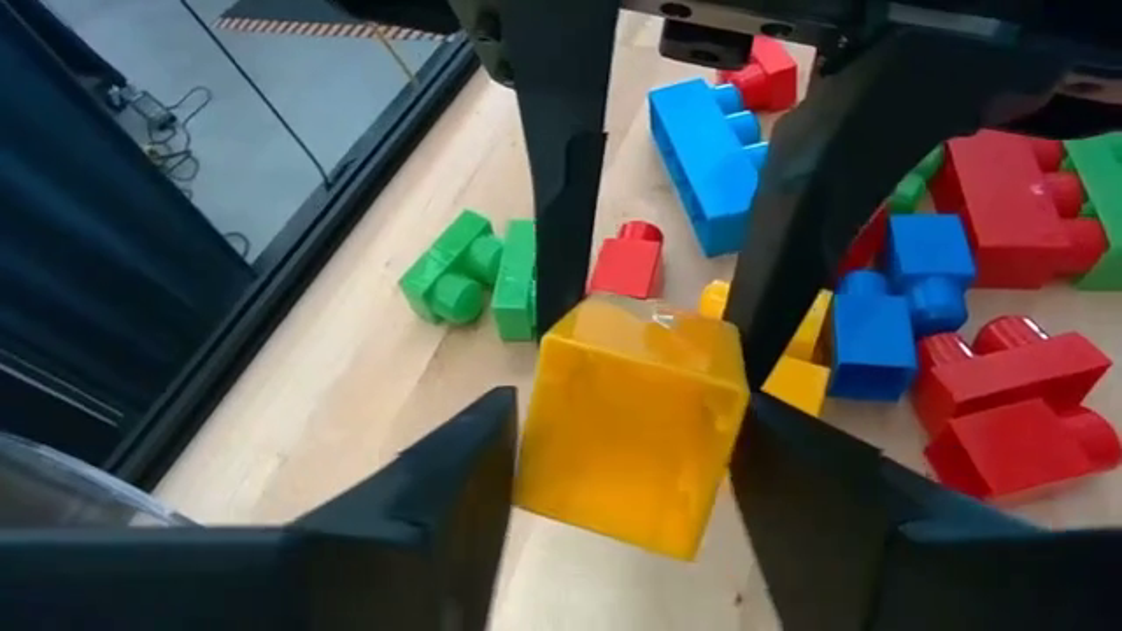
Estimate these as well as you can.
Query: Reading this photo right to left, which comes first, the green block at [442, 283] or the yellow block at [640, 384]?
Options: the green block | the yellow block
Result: the yellow block
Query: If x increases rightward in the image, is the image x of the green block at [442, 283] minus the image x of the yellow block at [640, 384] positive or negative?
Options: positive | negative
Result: negative
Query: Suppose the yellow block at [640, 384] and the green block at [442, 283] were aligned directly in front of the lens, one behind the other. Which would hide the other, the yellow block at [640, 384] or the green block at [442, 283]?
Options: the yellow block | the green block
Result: the yellow block
